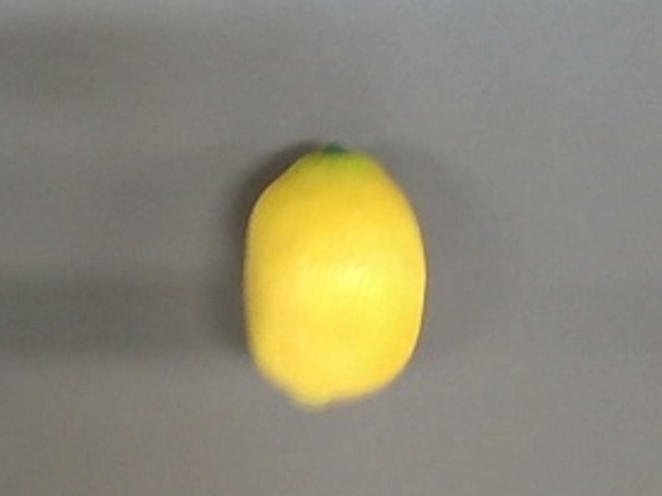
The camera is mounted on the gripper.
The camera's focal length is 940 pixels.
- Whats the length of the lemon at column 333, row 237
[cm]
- Around 8.5cm long.
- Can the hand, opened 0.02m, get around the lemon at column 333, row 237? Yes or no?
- no
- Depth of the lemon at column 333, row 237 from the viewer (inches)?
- The lemon at column 333, row 237 sits about 11.4in away.
